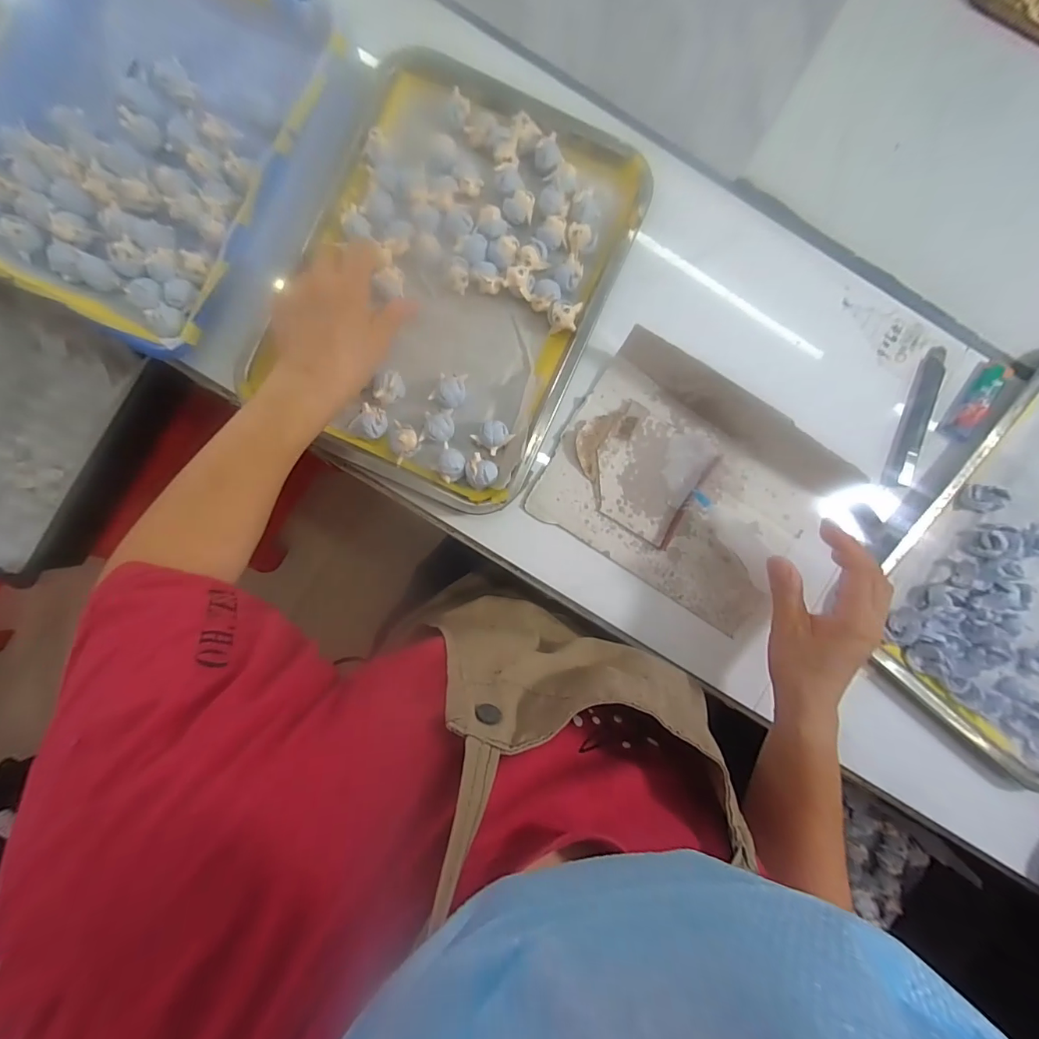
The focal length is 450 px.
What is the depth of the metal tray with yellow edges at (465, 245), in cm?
39.5
